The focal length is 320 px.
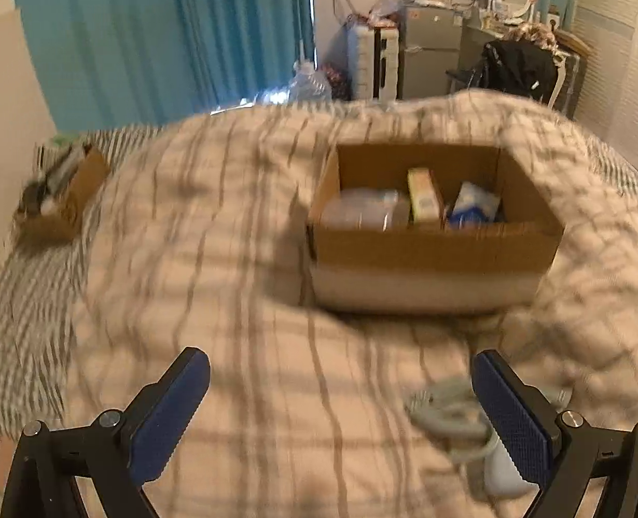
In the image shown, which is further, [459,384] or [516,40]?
[516,40]

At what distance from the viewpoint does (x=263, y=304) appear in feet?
0.833

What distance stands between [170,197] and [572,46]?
114.58 inches

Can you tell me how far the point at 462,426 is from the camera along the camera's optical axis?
0.201 metres

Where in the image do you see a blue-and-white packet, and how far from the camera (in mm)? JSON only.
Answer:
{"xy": [474, 207], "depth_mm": 349}

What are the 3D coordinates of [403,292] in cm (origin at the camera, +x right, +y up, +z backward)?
(7.1, -2.9, -26.3)

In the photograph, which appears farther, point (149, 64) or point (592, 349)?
point (149, 64)

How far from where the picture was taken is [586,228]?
27.8cm

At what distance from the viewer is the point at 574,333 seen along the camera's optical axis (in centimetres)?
19.2

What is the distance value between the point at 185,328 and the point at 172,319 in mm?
18

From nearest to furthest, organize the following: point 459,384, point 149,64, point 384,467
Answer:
point 384,467
point 459,384
point 149,64

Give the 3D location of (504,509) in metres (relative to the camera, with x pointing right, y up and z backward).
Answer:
(0.128, -0.180, -0.144)

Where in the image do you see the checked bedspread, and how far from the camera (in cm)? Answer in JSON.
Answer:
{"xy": [249, 321], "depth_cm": 23.8}

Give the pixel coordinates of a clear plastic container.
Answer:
(363, 212)

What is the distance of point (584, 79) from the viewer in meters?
1.598

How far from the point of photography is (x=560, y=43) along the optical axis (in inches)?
61.71

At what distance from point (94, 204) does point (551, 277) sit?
70.5 cm

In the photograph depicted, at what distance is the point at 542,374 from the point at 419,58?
6.844 feet

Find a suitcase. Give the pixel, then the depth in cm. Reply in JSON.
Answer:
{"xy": [373, 61], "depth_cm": 167.4}

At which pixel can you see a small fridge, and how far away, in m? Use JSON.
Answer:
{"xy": [430, 61], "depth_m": 1.708}

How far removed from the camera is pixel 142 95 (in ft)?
4.130

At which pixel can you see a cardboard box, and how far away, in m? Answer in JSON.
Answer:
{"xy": [435, 248], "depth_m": 0.229}

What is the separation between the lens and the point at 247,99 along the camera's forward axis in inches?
86.82
